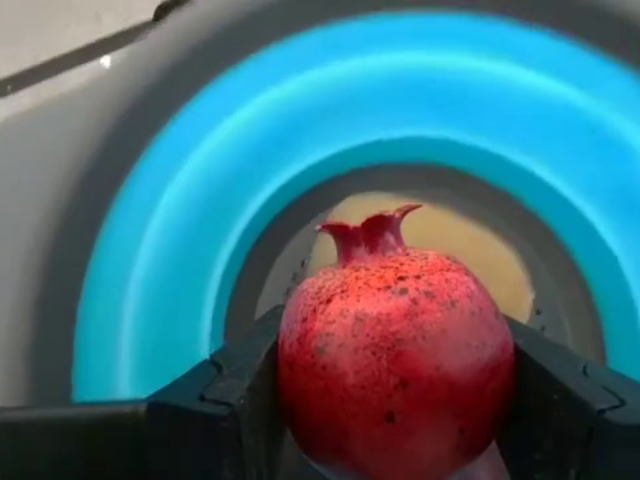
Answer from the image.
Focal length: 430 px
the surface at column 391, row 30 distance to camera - 11.8 centimeters
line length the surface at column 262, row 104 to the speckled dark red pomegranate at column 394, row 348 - 7.6 centimeters
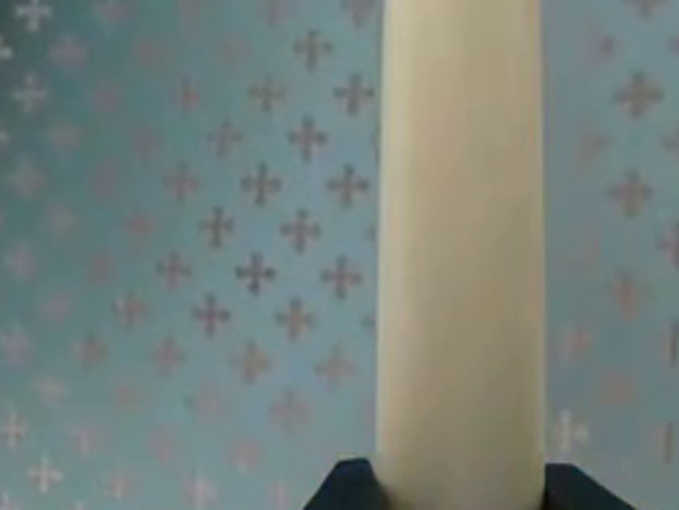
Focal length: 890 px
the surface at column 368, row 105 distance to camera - 15.3 centimeters
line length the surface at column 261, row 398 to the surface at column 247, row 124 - 4.8 centimeters
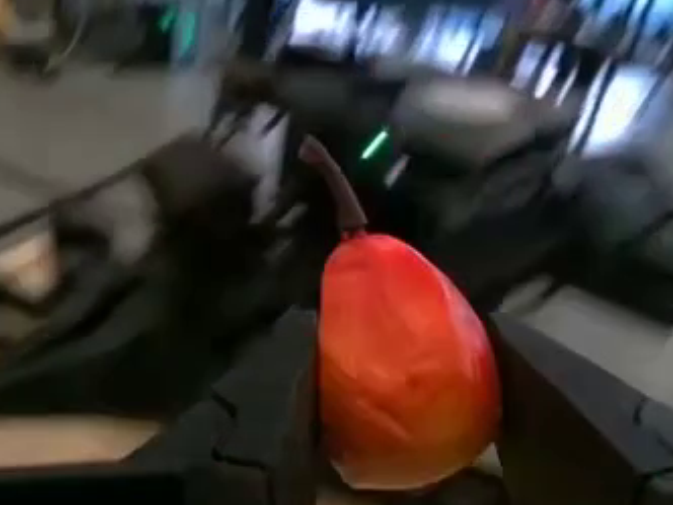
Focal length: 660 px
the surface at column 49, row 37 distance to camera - 436.5 centimeters
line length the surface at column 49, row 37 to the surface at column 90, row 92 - 52.9 centimeters
